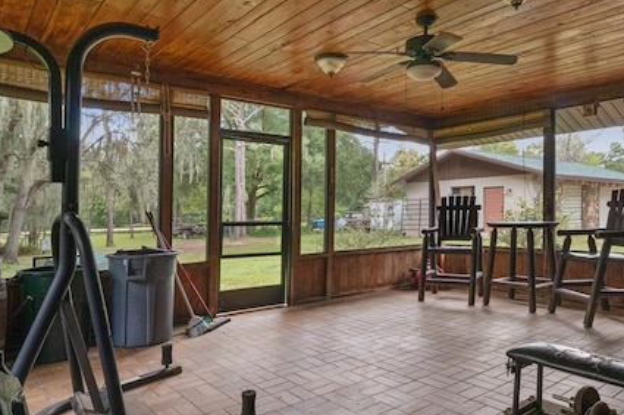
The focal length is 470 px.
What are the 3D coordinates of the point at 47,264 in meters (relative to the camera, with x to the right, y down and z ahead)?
(-2.20, 0.48, 3.93)

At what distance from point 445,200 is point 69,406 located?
187 inches

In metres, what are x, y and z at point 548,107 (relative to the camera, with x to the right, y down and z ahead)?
(2.88, -1.20, 5.72)

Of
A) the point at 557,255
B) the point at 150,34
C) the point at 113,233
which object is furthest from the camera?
the point at 557,255

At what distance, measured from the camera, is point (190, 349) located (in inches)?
146

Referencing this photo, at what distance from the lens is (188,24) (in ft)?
11.8

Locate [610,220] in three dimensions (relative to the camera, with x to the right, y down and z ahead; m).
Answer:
(3.12, 0.14, 4.82)

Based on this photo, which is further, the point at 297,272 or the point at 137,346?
the point at 297,272

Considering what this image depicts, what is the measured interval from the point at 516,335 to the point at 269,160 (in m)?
3.18

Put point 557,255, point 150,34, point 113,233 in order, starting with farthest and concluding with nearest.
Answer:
point 557,255 > point 113,233 > point 150,34

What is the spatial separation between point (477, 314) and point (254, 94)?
3396mm

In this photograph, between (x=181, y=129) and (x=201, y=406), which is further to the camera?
(x=181, y=129)

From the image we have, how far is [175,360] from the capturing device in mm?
3450

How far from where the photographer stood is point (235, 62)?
4.48 metres

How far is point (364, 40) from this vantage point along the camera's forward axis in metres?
3.94

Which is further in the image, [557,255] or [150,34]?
[557,255]

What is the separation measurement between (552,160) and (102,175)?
5064mm

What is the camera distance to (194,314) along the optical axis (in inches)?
180

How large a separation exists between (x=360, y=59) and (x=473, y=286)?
2.88m

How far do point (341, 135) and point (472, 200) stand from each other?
6.08ft

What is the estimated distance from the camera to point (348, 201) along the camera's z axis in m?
6.18

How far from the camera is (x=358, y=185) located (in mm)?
6297

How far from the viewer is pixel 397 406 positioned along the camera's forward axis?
101 inches
